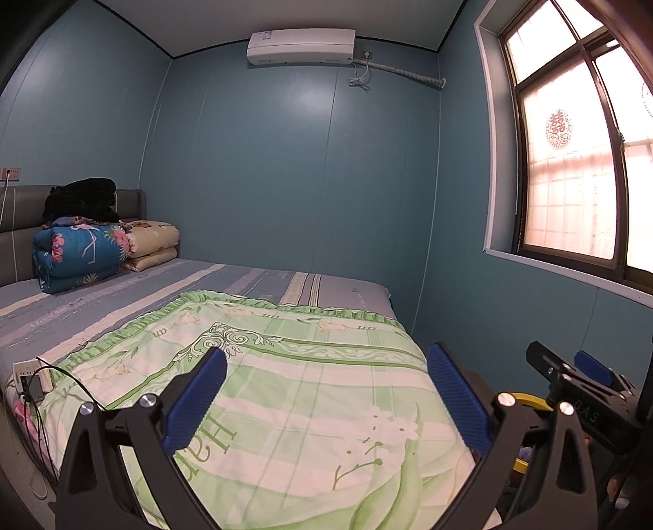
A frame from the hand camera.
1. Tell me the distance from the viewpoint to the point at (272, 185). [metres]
Around 1.796 m.
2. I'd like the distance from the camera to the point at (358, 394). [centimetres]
Close to 52.6 cm.
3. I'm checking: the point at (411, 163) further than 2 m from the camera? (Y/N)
N
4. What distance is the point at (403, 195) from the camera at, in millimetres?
Around 1730 mm.
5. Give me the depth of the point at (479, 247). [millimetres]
I'd say 1039 mm.
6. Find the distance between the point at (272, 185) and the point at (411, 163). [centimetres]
The distance is about 106.6 cm.
